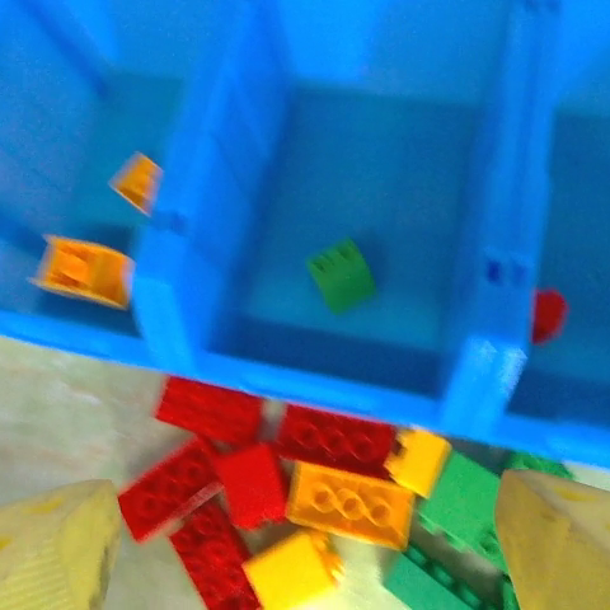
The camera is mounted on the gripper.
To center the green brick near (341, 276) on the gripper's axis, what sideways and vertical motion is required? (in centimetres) right: 2.4 centimetres, then down: 3.6 centimetres
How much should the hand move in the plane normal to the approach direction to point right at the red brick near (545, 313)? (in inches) right: 5.3 inches, then down: 1.8 inches
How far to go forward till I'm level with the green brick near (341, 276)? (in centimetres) around 20.8 centimetres
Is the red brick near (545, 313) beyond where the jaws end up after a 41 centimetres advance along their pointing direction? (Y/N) N
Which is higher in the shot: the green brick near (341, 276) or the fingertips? the green brick near (341, 276)
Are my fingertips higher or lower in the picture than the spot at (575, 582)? higher
